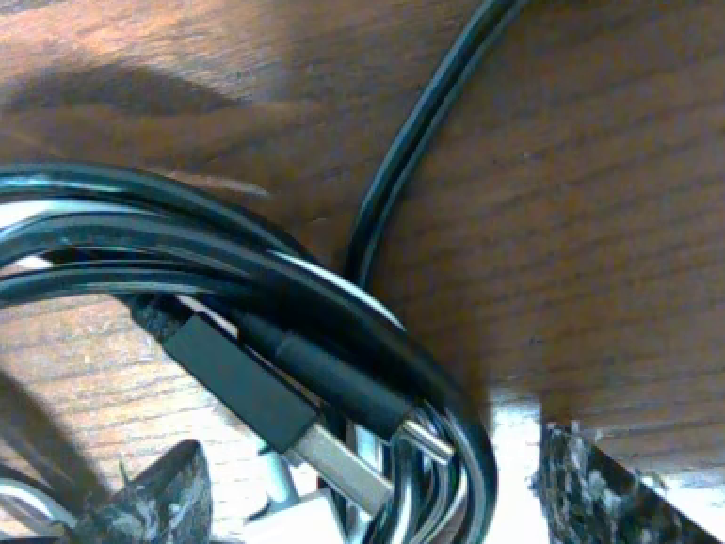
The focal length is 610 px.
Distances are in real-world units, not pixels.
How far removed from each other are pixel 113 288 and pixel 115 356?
0.100 ft

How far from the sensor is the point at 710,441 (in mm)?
89

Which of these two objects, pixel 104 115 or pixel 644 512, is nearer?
pixel 644 512

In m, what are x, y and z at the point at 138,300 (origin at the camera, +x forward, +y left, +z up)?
(0.087, 0.032, -0.004)

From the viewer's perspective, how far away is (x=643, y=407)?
9.0cm

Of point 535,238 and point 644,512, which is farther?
point 535,238

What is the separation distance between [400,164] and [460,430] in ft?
0.126

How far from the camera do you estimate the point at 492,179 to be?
0.282 feet

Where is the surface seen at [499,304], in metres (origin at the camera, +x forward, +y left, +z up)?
(0.091, -0.020, -0.005)

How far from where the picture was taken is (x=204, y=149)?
95 millimetres

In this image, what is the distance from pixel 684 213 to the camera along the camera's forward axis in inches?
3.19

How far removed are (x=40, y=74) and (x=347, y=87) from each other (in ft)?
0.168

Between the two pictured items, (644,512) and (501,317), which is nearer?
(644,512)

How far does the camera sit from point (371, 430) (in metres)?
0.083

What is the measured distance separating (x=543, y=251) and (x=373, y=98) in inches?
1.27

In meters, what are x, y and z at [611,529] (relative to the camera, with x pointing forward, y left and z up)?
(0.070, -0.029, -0.030)

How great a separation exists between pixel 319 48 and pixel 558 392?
62 millimetres

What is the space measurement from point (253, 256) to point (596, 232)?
0.155ft

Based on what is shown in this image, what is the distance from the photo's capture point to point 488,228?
8.8 cm

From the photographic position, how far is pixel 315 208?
93 mm

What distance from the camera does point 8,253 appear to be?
0.281 ft
